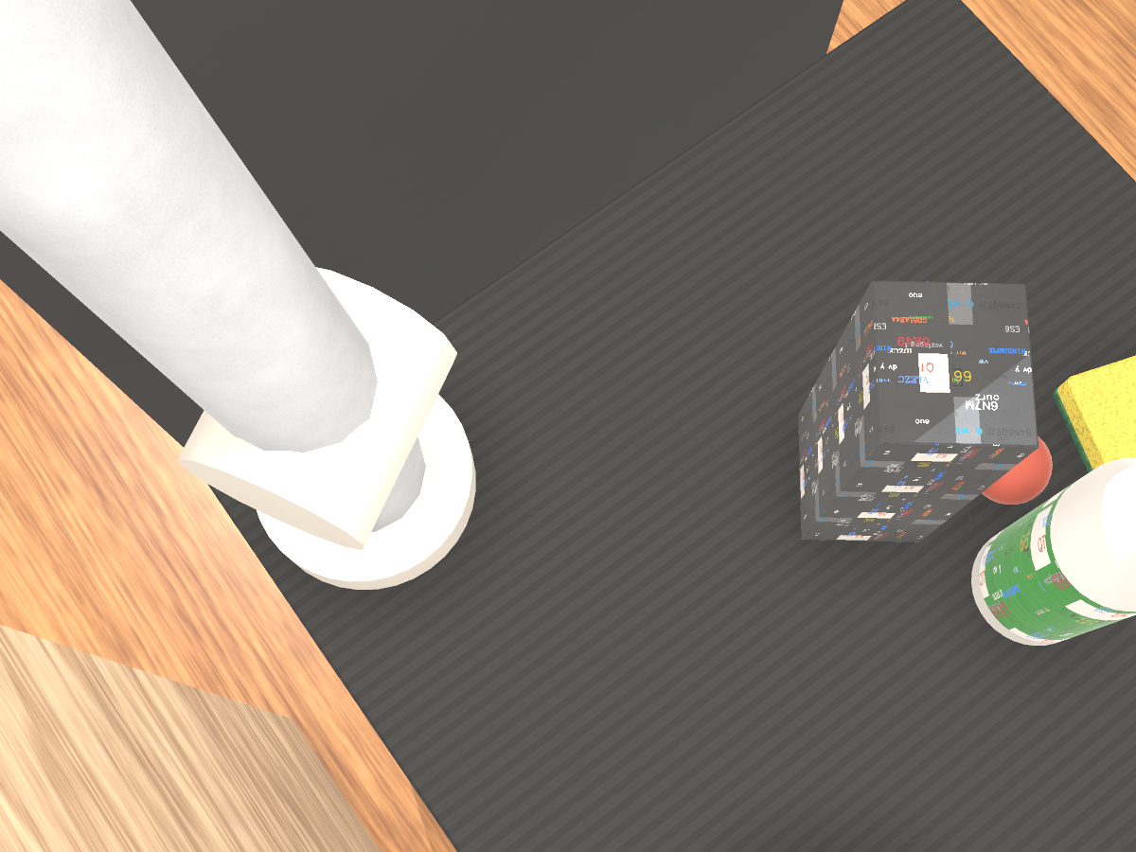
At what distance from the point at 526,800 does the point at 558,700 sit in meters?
0.054

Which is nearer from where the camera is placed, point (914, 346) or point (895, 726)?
point (914, 346)

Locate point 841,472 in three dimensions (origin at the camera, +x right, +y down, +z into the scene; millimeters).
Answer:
(128, 22, 607)

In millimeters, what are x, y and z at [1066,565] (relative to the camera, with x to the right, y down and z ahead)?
(222, 62, 578)

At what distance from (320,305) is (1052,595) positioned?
1.202ft

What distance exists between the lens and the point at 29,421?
63.42 inches

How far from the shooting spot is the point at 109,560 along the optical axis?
5.117 ft

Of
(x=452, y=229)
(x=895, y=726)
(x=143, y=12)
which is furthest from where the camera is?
(x=452, y=229)

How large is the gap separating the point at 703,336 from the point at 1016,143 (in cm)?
22.9

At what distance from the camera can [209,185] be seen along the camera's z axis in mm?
384

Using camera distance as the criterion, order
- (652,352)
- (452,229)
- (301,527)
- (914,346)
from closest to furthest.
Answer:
(914,346) → (301,527) → (652,352) → (452,229)

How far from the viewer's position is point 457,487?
0.690m

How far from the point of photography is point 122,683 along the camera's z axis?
0.910 metres

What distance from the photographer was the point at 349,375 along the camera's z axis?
0.522 metres

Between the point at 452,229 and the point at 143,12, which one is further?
the point at 452,229

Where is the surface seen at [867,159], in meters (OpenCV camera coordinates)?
(0.181, -0.161, 0.782)

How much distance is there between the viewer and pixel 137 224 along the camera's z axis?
0.365 m

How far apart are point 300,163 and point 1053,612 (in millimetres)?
436

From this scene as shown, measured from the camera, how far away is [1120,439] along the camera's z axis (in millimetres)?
704

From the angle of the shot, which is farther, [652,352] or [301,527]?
[652,352]

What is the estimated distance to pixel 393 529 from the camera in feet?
2.244

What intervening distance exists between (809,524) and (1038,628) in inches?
4.93

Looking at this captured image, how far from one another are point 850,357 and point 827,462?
0.231ft
